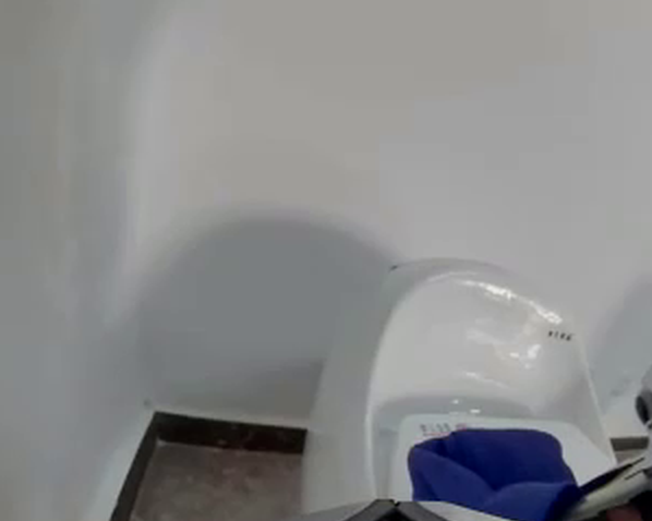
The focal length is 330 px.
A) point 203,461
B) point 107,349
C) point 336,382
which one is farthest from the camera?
point 203,461

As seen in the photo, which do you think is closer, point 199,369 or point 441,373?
point 441,373

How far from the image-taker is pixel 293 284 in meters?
0.68

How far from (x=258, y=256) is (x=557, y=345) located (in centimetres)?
55.9

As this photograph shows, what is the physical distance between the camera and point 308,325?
2.307ft

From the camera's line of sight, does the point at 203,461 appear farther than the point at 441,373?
Yes

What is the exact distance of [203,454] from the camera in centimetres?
72.0

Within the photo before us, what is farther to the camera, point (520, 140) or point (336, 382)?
point (520, 140)

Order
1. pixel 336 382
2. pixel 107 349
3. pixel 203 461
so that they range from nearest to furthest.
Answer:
pixel 336 382
pixel 107 349
pixel 203 461

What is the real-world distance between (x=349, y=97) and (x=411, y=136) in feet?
0.44

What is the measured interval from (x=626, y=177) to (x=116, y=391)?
1.30m

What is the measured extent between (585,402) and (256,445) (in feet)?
2.46

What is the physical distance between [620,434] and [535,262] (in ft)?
3.56

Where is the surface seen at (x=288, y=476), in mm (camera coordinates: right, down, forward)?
(-110, 525, 706)

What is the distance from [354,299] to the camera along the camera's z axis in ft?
2.29

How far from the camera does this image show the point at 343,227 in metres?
0.66

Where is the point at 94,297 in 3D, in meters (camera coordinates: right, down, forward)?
(-0.381, 0.044, 0.505)

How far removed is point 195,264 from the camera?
25.90 inches

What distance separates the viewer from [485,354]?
392mm

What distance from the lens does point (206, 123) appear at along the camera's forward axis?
0.60 metres

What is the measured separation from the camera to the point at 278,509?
0.61 metres

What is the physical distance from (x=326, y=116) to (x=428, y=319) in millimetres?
432

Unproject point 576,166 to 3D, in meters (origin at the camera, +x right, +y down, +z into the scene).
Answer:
(0.576, -0.255, 0.657)
